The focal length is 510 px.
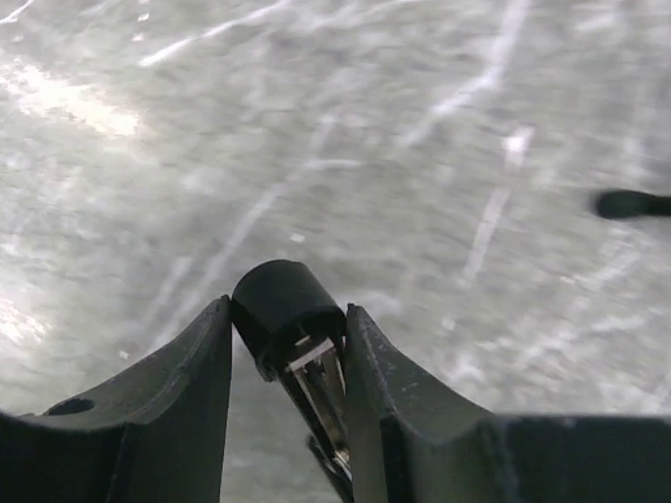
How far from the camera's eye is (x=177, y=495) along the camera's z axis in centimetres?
8.3

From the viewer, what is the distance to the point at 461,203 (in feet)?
0.92

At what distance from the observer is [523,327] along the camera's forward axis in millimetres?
306

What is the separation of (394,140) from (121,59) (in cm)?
13.1

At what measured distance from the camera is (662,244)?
0.34m

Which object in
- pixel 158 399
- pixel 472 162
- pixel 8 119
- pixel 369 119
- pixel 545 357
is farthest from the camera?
pixel 545 357

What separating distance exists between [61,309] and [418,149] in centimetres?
18.5

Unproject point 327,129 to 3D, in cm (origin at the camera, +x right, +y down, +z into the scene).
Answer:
(-0.4, -5.8, 24.6)

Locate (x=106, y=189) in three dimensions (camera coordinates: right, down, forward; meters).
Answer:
(-0.098, -0.026, 0.212)

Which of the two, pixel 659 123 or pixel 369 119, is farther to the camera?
pixel 659 123

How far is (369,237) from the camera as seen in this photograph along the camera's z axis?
26.1cm

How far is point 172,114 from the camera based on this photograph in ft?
0.72

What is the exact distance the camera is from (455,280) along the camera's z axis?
28.4cm

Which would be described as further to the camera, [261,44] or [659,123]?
[659,123]

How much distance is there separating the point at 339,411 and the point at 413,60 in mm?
180

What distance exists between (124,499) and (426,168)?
0.761ft

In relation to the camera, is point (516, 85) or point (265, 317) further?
point (516, 85)

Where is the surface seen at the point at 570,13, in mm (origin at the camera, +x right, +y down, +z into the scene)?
(131, -133, 289)

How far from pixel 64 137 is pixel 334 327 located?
0.462 ft

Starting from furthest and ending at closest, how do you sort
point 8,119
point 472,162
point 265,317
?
point 472,162 → point 8,119 → point 265,317

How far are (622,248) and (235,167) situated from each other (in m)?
0.25

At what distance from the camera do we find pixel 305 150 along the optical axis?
0.797ft

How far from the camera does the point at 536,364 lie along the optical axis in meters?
0.31
